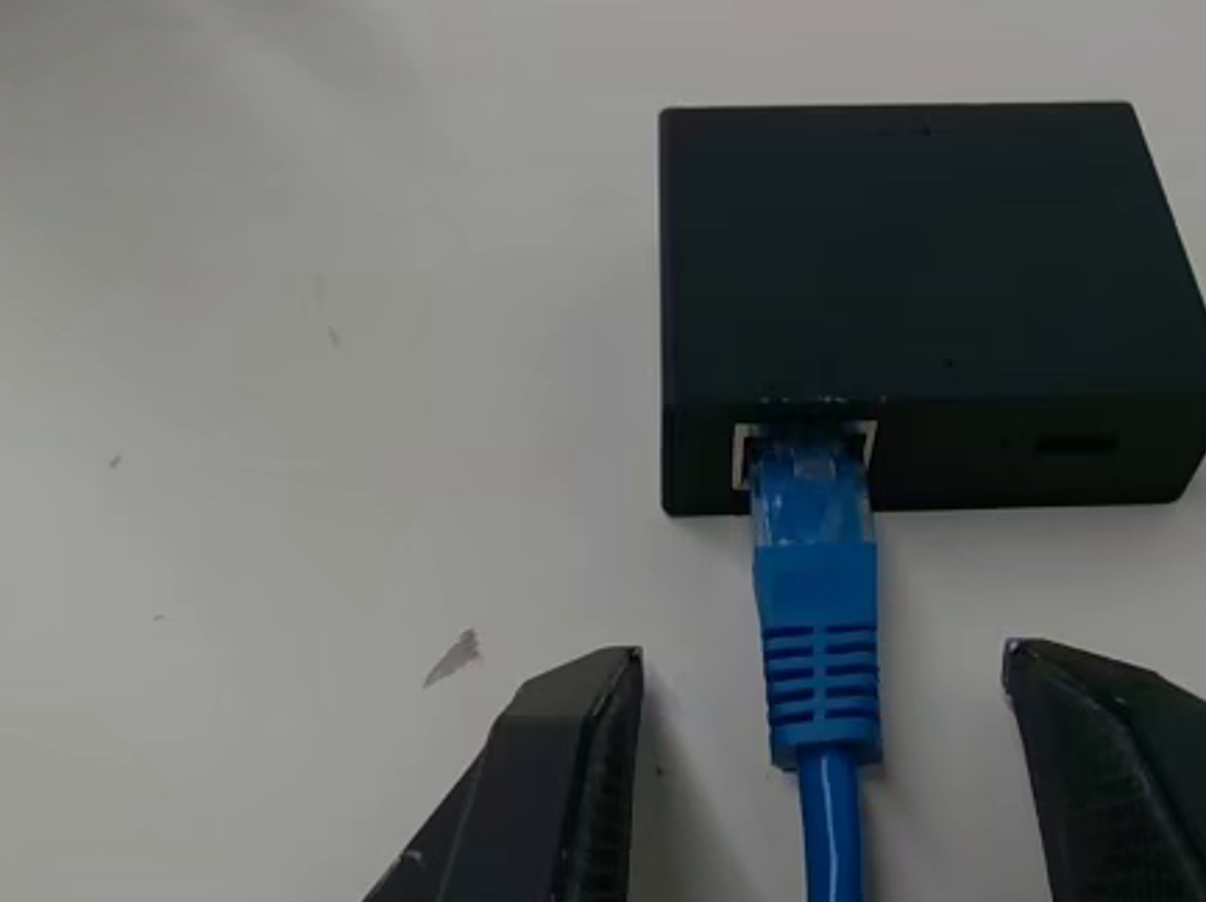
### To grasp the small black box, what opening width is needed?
roughly 5.4 centimetres

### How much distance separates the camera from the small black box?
Close to 11.1 centimetres.

